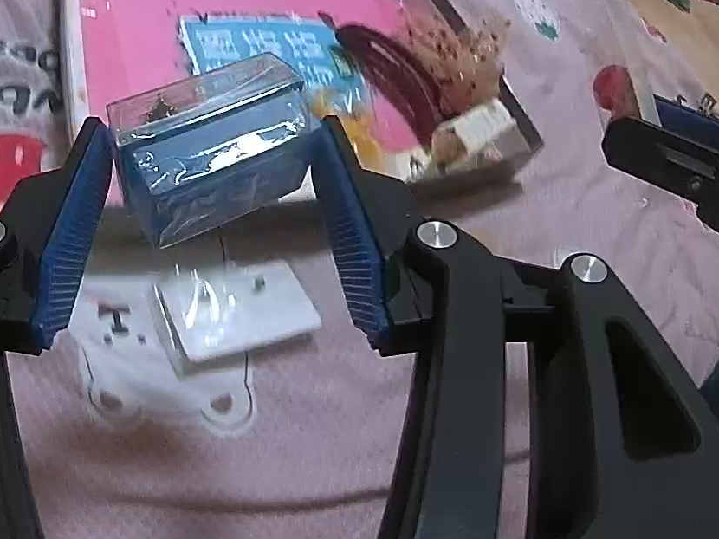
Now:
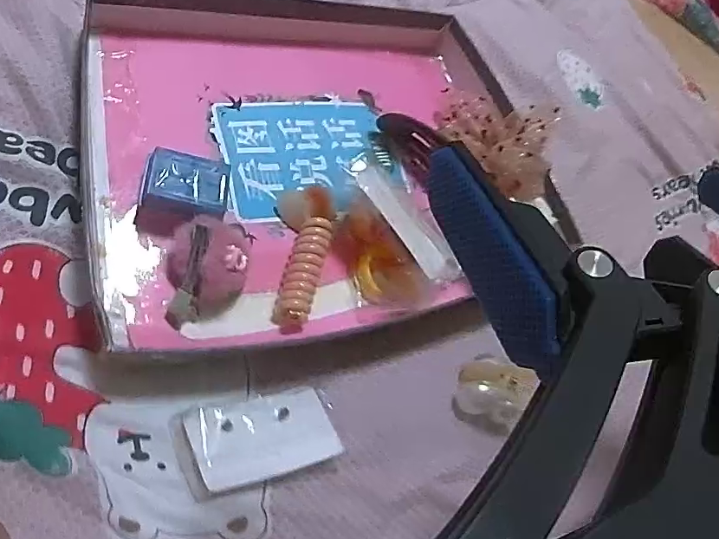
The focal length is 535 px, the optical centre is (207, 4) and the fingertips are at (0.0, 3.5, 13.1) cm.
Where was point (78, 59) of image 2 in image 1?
out of view
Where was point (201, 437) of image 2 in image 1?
[179, 308]
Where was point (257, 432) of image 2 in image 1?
[235, 304]
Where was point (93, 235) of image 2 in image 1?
[72, 123]
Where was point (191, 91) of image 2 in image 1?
[160, 6]
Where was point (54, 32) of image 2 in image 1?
out of view
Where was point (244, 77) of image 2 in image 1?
out of view
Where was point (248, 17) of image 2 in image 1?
out of view
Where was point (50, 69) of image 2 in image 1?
out of view
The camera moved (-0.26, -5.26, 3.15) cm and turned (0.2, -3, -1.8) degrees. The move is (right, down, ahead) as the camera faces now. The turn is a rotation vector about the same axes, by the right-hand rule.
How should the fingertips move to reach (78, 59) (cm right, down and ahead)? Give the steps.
Same point in image 1: out of view, so can't triangulate
Depth ≈ 31.3 cm
Right of the camera ≈ -7.8 cm
Down from the camera ≈ 3.3 cm
From the fingertips = (right, down, depth) - fingertips = (-7.8, 3.3, 31.3) - (0.0, 3.5, 13.1) = (-7.8, -0.2, 18.2) cm
If I closed now, would that point be between the fingertips? no
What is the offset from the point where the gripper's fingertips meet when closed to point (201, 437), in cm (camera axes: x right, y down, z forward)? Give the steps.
Same point in image 1: (179, 308)
Lens distortion: too large to triangulate
Depth ≈ 16.8 cm
Right of the camera ≈ -0.3 cm
Down from the camera ≈ 18.0 cm
From the fingertips = (right, down, depth) - fingertips = (-0.3, 18.0, 16.8) - (0.0, 3.5, 13.1) = (-0.3, 14.5, 3.7) cm
If I closed now, would that point be between the fingertips? no
